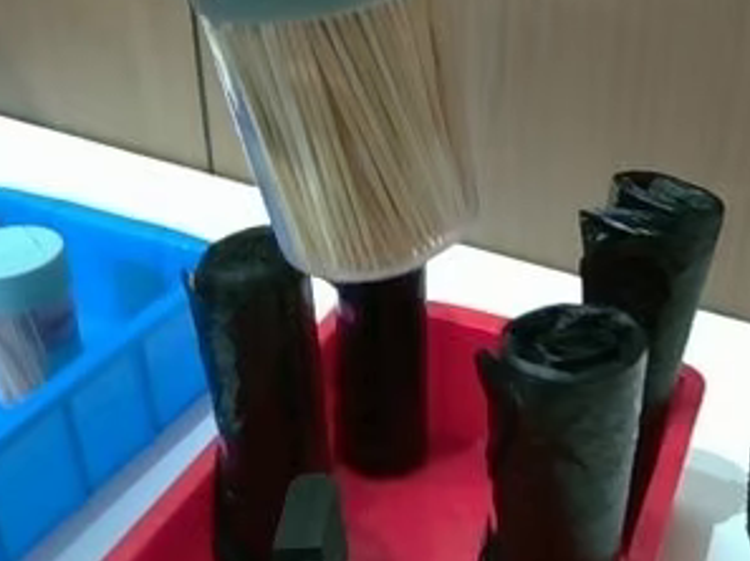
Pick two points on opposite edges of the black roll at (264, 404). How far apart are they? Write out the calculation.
Physical size ≈ 3.7 cm
Edges: (214, 409), (319, 399)
Size in the image = √((319 - 214)² + (409 - 399)²) = 105 px
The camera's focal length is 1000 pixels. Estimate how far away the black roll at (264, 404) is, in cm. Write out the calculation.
Distance from the camera = focal length × physical size / size in the image = 1000 × 3.7 / 105 = 35.2 cm
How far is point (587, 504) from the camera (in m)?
0.313
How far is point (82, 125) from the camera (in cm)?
79.4
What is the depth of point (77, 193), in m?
0.720
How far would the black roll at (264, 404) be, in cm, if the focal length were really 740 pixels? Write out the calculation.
Distance from the camera = focal length × physical size / size in the image = 740 × 3.7 / 105 = 26.1 cm
